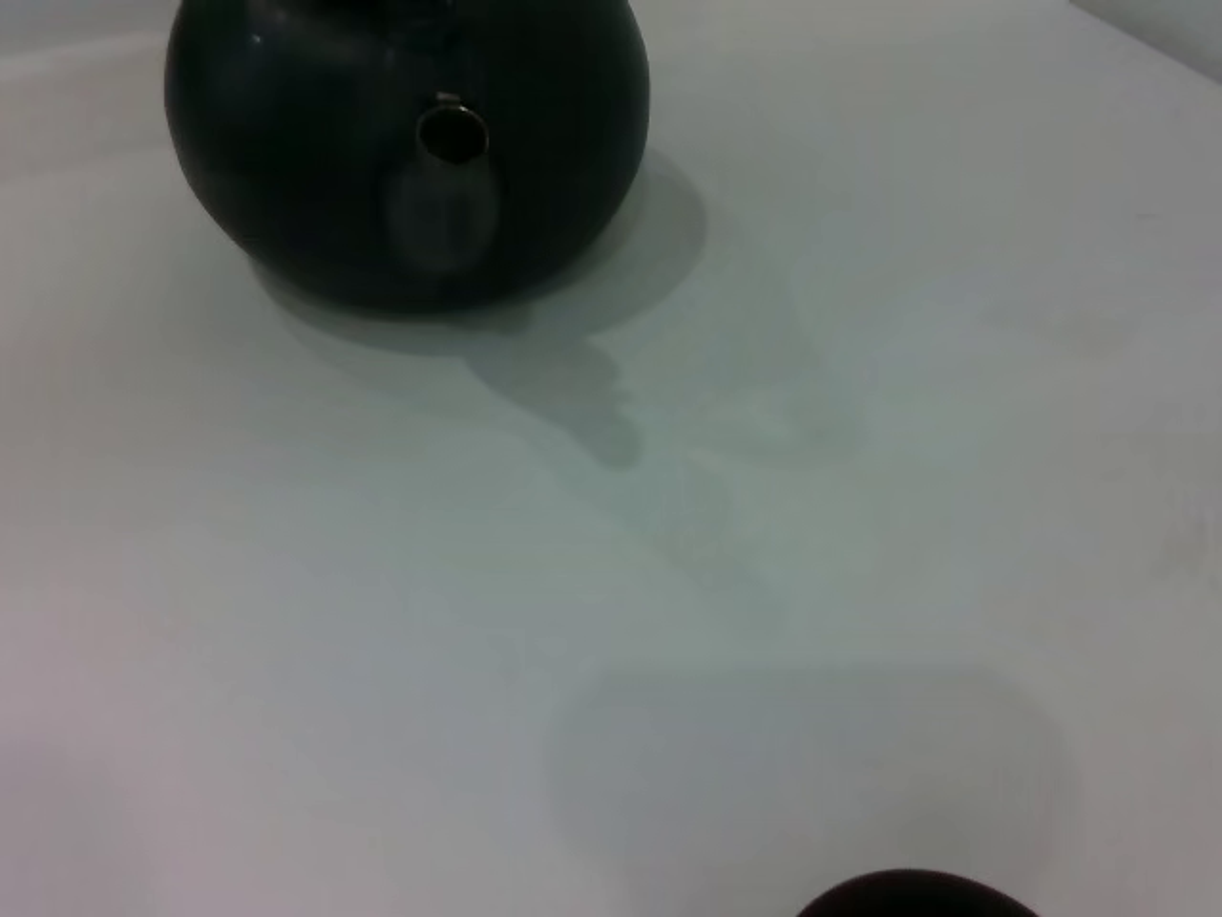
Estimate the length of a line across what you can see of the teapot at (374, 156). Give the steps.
Real size: about 11.9 cm
Edge pixels: (178, 156), (640, 156)
Size in the image = 640 - 178 = 462 px
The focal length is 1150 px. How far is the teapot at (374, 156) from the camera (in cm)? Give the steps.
Distance from the camera = focal length * real size / size in the image = 1150 * 11.9 / 462 = 29.6 cm
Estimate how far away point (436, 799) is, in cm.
22.3
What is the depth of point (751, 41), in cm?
44.5
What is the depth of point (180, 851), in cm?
21.5
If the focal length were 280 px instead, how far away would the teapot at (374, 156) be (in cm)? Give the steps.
Distance from the camera = focal length * real size / size in the image = 280 * 11.9 / 462 = 7.2 cm
